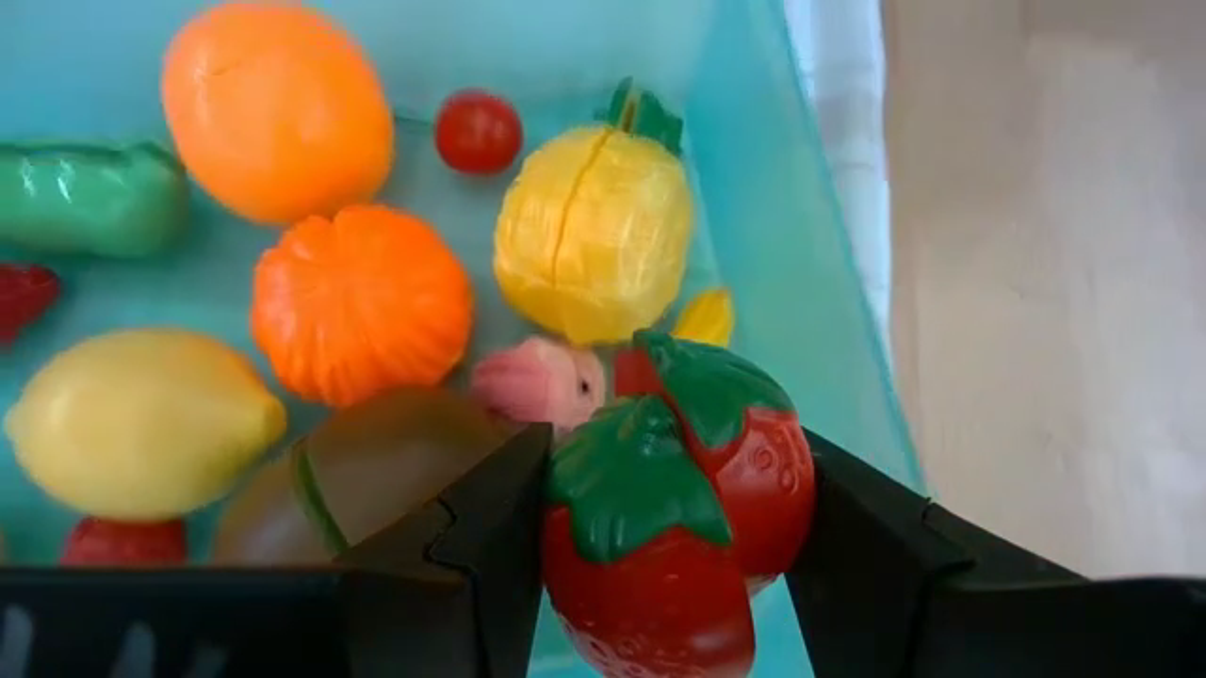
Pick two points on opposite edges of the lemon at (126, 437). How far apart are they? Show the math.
True size ≈ 4.6 cm
Edge pixels: (63, 501), (221, 343)
Apparent size = √((221 − 63)² + (501 − 343)²) = 223 px
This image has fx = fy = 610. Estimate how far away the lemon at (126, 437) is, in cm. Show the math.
Distance = focal length × true size ÷ apparent size = 610 × 4.6 ÷ 223 = 12.6 cm
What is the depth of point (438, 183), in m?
0.189
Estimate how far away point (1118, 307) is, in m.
0.189
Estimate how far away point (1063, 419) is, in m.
0.177
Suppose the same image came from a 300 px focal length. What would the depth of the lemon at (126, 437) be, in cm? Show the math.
Distance = focal length × true size ÷ apparent size = 300 × 4.6 ÷ 223 = 6.2 cm
